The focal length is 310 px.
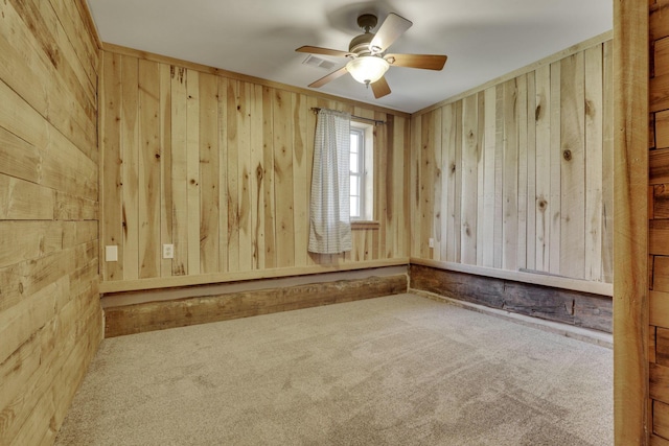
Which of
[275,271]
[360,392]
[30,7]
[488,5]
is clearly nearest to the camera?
[30,7]

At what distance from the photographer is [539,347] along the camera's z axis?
2.32m

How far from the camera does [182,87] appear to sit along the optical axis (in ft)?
9.07

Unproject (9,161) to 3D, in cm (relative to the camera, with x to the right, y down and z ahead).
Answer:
(-107, -20, 103)

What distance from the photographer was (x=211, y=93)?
289 cm

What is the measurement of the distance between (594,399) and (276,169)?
2933 mm

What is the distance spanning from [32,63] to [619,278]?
220 cm

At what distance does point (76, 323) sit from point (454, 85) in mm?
3699

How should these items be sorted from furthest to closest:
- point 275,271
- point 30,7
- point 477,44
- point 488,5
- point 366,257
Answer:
point 366,257
point 275,271
point 477,44
point 488,5
point 30,7

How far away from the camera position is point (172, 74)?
8.95 ft

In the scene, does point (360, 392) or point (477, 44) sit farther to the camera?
point (477, 44)

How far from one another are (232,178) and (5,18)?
6.56 feet

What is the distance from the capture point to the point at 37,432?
1150 mm

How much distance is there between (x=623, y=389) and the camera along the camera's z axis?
94 cm

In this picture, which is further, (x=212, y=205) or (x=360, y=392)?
(x=212, y=205)

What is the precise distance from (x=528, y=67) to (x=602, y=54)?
548mm

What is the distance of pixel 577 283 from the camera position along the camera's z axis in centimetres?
251

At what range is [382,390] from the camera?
1.70m

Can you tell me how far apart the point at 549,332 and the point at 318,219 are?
234cm

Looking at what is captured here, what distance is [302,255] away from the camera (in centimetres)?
338

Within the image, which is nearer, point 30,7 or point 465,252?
point 30,7

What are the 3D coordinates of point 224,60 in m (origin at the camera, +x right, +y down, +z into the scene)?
(-0.98, -1.44, 2.74)

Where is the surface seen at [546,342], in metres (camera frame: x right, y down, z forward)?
(1.66, 0.93, 2.43)
